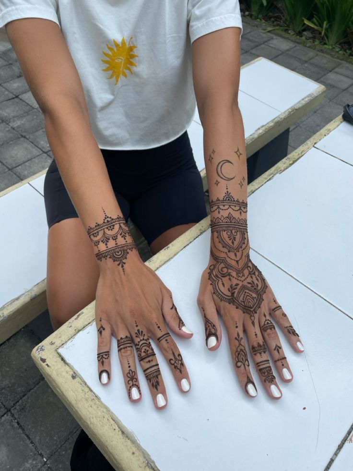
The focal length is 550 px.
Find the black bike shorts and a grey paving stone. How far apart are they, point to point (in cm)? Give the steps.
Black bike shorts: pixel (142, 188), depth ≈ 124.9 cm
Grey paving stone: pixel (44, 419), depth ≈ 134.3 cm
Difference across the image ≈ 60.2 cm
Depth difference = 134.3 - 124.9 = 9.4 cm
Distance = √(difference across the image² + depth difference²) = √(60.2² + 9.4²) = 60.9 cm
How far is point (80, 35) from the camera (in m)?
1.052
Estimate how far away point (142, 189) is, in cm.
125.2
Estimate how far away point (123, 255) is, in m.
0.957
